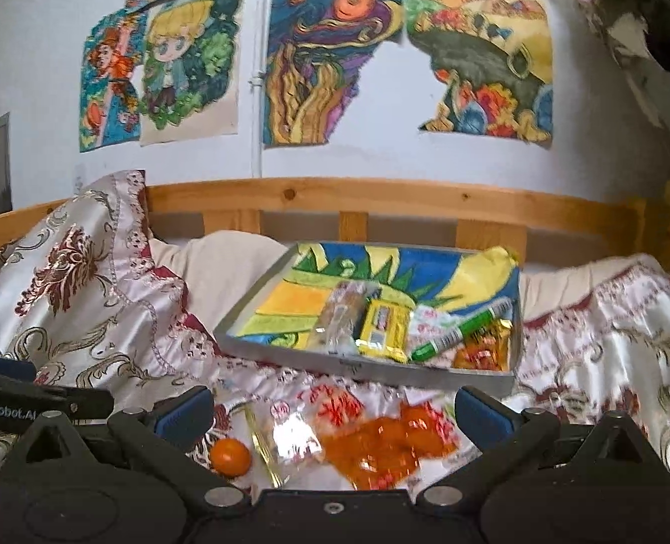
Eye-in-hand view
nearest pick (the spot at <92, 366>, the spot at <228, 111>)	spot at <92, 366>
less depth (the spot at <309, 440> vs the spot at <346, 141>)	spot at <309, 440>
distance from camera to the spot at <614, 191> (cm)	52.0
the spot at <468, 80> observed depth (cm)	55.2
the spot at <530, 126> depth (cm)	54.5
